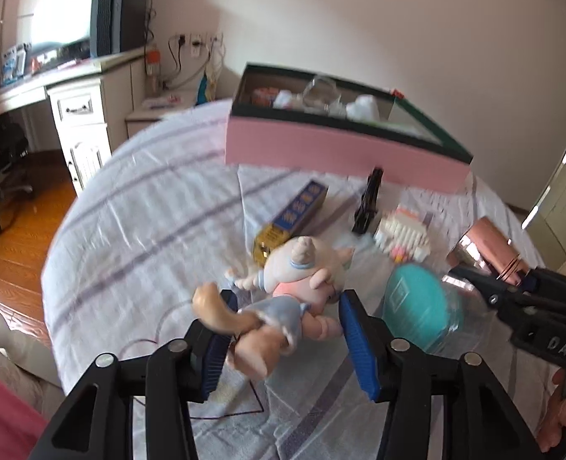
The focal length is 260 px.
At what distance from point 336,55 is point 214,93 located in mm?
684

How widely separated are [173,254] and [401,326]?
0.137 metres

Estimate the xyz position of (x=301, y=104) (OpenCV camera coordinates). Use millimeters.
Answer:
(20, -131, 247)

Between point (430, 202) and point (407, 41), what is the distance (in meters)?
1.430

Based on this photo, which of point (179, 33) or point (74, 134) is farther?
point (179, 33)

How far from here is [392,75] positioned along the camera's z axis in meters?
1.205

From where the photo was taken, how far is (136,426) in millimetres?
74

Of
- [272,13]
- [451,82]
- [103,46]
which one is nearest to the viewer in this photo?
[103,46]

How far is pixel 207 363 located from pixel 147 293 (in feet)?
0.237

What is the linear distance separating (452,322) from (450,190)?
0.238 metres

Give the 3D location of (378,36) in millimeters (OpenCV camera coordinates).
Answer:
(525, -1062, 1041)

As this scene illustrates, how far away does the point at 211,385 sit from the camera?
71 millimetres

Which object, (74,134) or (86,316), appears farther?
(74,134)

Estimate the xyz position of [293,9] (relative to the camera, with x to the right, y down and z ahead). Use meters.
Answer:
(0.053, -1.111, 0.942)

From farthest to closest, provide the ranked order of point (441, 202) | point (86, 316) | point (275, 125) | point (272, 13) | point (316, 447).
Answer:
1. point (272, 13)
2. point (441, 202)
3. point (275, 125)
4. point (86, 316)
5. point (316, 447)

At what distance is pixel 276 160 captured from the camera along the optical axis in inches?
9.13

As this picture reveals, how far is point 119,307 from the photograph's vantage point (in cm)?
11.3

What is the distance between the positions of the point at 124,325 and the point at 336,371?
11.0 centimetres

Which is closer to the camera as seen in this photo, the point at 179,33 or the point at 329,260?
the point at 329,260

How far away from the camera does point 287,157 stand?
231mm

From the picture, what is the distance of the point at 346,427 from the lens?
9.0cm

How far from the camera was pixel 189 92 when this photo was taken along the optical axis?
112.4cm

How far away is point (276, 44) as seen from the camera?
107.5 centimetres
